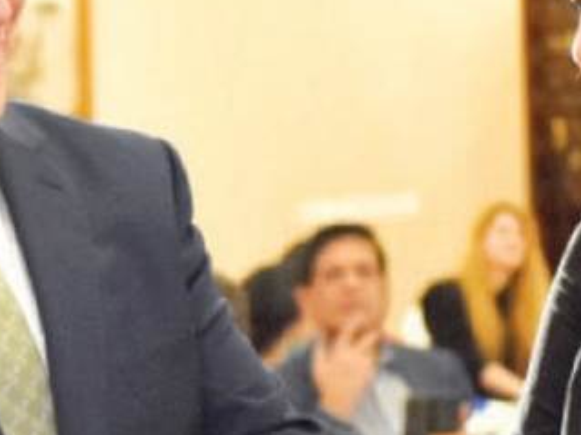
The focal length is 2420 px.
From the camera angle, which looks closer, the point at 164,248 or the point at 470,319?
the point at 164,248

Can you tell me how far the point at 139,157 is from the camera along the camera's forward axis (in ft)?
8.90

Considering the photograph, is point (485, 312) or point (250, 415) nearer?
point (250, 415)

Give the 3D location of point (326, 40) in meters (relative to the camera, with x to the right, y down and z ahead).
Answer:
(0.16, -0.80, 10.97)

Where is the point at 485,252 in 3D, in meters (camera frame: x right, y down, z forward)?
(0.70, 0.12, 8.66)

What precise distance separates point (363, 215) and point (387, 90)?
59 centimetres

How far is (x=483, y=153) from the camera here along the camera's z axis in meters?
11.1

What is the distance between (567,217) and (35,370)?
328 inches

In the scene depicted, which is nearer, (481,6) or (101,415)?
(101,415)

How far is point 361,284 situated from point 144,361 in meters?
4.64

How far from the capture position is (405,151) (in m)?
11.0

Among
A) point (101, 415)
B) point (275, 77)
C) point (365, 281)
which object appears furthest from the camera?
point (275, 77)

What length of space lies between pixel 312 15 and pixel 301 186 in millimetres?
776

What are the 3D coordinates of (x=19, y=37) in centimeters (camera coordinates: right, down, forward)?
(-116, -77, 1034)

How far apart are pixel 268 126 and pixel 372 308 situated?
392 centimetres

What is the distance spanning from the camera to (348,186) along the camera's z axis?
11.0 m

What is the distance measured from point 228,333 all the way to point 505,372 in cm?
557

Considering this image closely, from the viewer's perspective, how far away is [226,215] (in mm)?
10895

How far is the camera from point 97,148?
106 inches

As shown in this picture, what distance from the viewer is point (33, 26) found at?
1064 centimetres

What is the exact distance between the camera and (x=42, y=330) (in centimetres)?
251

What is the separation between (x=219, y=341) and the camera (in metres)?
2.66

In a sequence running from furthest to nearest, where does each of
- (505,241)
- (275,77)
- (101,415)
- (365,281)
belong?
(275,77) → (505,241) → (365,281) → (101,415)
